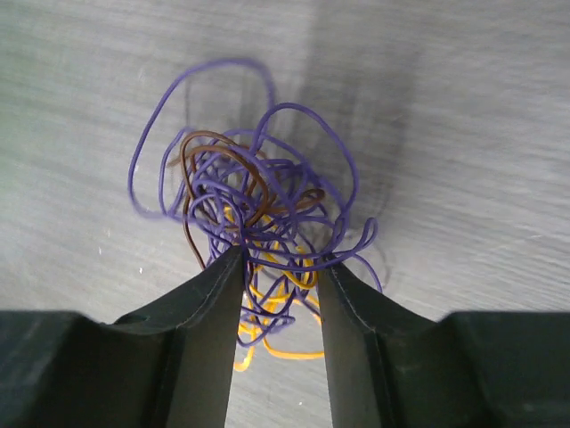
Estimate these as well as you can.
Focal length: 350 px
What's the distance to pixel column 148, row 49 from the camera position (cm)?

Maybe 15.7 centimeters.

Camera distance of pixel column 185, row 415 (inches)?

Approximately 2.9 inches.

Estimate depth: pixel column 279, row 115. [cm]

Depth: 15.0 centimeters.

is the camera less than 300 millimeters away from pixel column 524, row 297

yes

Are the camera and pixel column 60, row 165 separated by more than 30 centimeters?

no

